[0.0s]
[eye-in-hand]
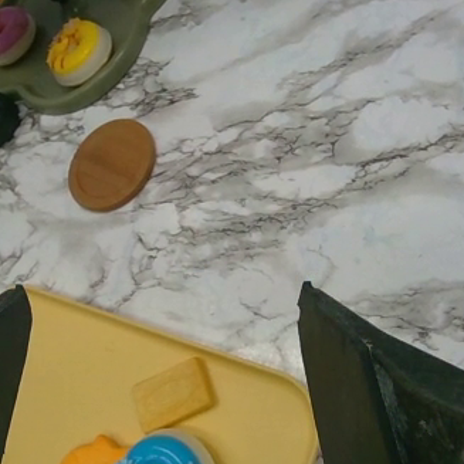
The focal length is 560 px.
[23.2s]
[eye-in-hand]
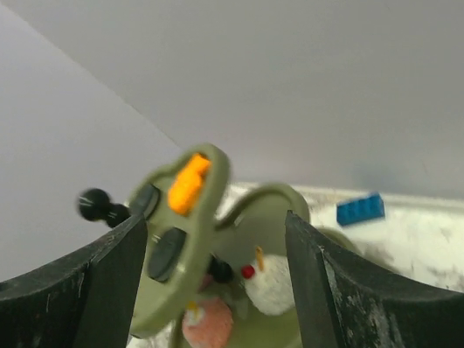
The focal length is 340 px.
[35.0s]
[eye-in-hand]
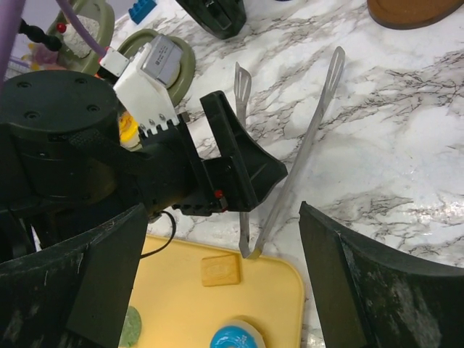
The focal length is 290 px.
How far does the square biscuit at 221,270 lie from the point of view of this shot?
About 36.4 centimetres from the camera.

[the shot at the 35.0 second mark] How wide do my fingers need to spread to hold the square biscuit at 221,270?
Around 3.7 centimetres, I'd say.

